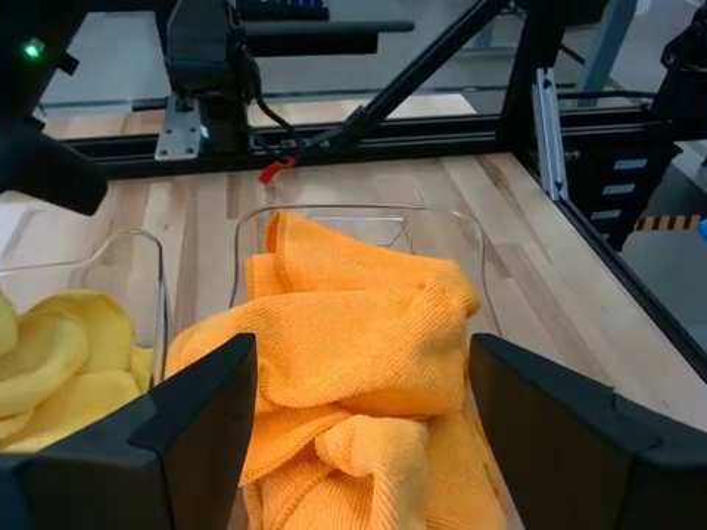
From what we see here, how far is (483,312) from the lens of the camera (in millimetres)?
420

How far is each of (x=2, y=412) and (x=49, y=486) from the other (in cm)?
21.7

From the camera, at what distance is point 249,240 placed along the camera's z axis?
0.474 metres

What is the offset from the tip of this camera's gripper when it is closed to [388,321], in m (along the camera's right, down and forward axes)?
(0.014, 0.009, 0.136)

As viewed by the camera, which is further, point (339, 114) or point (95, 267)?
point (339, 114)

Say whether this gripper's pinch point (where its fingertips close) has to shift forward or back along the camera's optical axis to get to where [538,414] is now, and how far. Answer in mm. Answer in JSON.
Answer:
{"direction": "back", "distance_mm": 30}

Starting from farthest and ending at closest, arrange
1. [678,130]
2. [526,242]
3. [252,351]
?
[678,130]
[526,242]
[252,351]

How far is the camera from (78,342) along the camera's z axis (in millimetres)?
249

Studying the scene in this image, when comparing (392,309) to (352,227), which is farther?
(352,227)

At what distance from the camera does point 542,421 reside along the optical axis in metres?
0.079

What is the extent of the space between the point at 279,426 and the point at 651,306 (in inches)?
14.27

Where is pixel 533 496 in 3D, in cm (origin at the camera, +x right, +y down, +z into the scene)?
(3.1, 3.9, 8.2)

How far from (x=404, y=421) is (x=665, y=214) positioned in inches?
85.33

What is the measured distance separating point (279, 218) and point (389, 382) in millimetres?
155

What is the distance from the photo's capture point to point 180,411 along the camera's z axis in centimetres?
6.7

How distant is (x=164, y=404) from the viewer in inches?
2.72

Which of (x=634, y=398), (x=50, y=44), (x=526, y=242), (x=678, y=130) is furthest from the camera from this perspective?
(x=678, y=130)

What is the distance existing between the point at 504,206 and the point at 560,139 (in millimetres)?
110

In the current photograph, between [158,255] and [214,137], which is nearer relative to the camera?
[158,255]

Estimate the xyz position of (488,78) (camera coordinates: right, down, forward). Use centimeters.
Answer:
(77.4, -107.7, 281.1)

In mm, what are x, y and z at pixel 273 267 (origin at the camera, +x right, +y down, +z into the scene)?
(-52, 1, 307)

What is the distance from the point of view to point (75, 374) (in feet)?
0.794

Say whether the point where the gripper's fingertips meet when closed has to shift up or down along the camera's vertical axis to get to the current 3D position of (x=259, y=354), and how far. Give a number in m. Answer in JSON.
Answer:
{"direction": "down", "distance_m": 0.025}

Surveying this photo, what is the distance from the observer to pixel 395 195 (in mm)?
545

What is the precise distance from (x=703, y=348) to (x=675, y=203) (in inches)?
77.31

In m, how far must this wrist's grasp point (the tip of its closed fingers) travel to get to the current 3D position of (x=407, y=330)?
0.126

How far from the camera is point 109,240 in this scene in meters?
0.461
